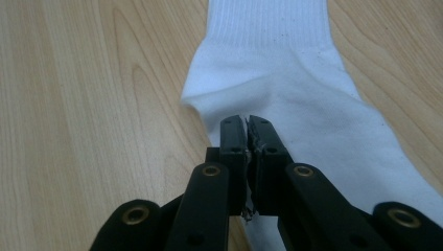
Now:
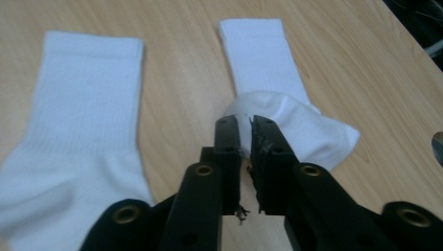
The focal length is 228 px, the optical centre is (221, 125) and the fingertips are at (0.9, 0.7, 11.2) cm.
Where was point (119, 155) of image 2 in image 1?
[314, 51]
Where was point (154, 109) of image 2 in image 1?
[344, 1]
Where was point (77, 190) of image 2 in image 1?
[273, 87]
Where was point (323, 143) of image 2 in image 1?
out of view
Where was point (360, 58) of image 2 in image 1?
out of view
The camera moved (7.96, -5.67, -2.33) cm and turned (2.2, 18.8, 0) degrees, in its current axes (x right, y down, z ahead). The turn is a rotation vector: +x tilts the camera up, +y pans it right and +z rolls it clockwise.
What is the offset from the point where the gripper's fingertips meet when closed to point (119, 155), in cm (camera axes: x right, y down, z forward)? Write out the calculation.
Match in image 1: (314, 51)
Lens distortion: small
Corrected for the turn = (314, 51) rotated by (-2.2, -18.8, 0) degrees = (234, 66)
Parallax in x = 234 - 119 = 115 px
Pixels from centre = 234 - 221 = 13 px
Depth = (focal length * move right - pixels from centre * move ahead) / parallax = (228 * 7.96 - 13 * (-2.33)) / 115 = (1814.88 - (-30.29)) / 115 = 1845.17 / 115 = 16.0 cm
Right of the camera = (x - centre x) * depth / focal length = (119 - 221) * 16.0 / 228 = -7.2 cm
Down from the camera = (y - centre y) * depth / focal length = (155 - 125) * 16.0 / 228 = 2.1 cm
From the fingertips = (right, down, depth) - fingertips = (-7.2, 2.1, 16.0) - (0.9, 0.7, 11.2) = (-8.1, 1.4, 4.8) cm
Between the fingers? no
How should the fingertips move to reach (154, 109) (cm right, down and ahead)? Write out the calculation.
Match in image 1: (344, 1)
Lens distortion: small
Corrected for the turn = (344, 1) rotated by (-2.2, -18.8, 0) degrees = (258, 25)
Parallax in x = 258 - 154 = 104 px
Pixels from centre = 258 - 221 = 37 px
Depth = (focal length * move right - pixels from centre * move ahead) / parallax = (228 * 7.96 - 37 * (-2.33)) / 104 = (1814.88 - (-86.21)) / 104 = 1901.09 / 104 = 18.3 cm
Right of the camera = (x - centre x) * depth / focal length = (154 - 221) * 18.3 / 228 = -5.4 cm
Down from the camera = (y - centre y) * depth / focal length = (109 - 125) * 18.3 / 228 = -1.3 cm
From the fingertips = (right, down, depth) - fingertips = (-5.4, -1.3, 18.3) - (0.9, 0.7, 11.2) = (-6.3, -2.0, 7.1) cm
Between the fingers? no
